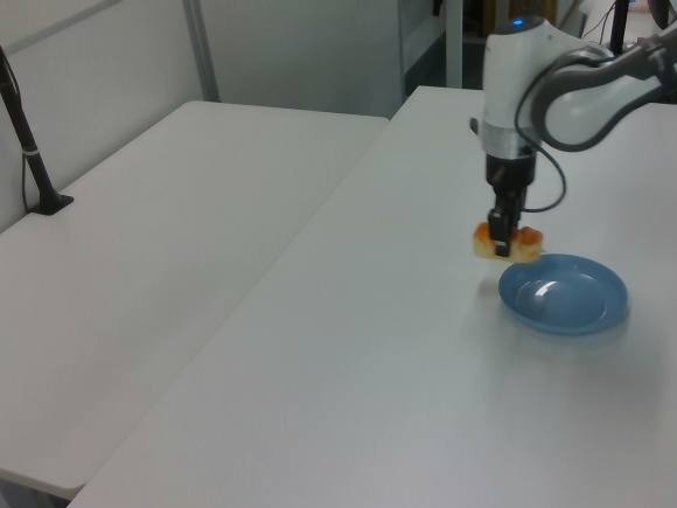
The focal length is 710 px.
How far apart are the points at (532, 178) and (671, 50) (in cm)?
28.8
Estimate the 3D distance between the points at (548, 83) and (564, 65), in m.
0.04
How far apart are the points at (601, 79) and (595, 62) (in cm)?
7.0
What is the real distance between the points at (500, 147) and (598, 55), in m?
0.17
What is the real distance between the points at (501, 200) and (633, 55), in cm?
29.8
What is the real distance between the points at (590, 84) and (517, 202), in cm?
25.9
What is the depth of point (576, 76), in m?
0.85
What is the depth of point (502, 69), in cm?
93.9
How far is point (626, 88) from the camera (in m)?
0.83
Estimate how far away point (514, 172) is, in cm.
103.0
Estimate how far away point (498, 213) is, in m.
1.05
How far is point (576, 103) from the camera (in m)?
0.85
